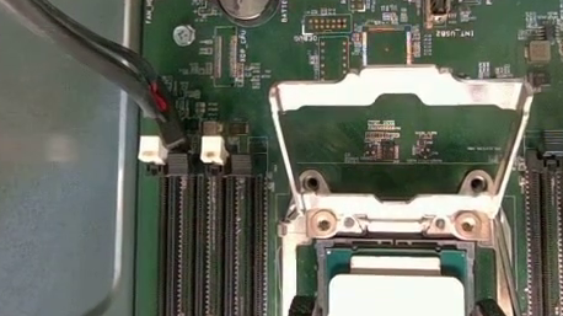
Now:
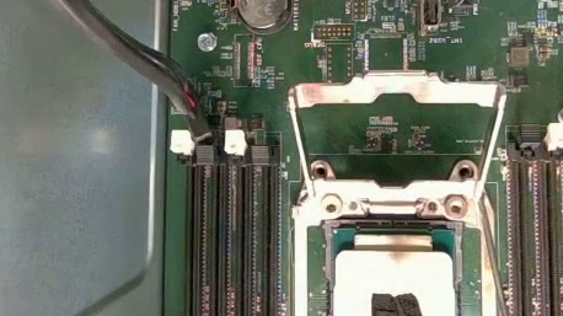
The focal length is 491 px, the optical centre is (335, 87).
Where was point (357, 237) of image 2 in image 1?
[353, 259]
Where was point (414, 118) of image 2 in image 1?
[419, 122]
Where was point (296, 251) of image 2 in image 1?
[284, 274]
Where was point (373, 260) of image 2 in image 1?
[372, 285]
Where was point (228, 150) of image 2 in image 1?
[204, 159]
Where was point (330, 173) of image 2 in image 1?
[322, 186]
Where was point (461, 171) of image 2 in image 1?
[473, 183]
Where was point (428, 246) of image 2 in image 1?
[436, 270]
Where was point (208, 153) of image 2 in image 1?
[181, 162]
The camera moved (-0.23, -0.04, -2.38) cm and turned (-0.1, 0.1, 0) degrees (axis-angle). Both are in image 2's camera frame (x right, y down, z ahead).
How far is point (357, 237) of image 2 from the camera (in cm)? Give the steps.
In image 1: (353, 259)
Lens distortion: small
Corrected for the turn = (353, 259) rotated by (0.1, -0.1, 0) degrees = (352, 258)
Disparity in y = 258 - 237 = 21 px
Pixels from centre = 258 - 87 = 171 px
Depth = (focal length * move down - pixels from centre * move ahead) / disparity = (491 * (-0.04) - 171 * (-2.38)) / 21 = (-19.64 - (-406.98)) / 21 = 387.34 / 21 = 18.4 cm
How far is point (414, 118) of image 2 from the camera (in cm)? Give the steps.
In image 1: (419, 122)
Lens distortion: small
Corrected for the turn = (419, 122) rotated by (0.1, -0.1, 0) degrees = (418, 121)
Disparity in x = 418 - 414 = 4 px, too small to triangulate
Depth by eye: about 19.0 cm
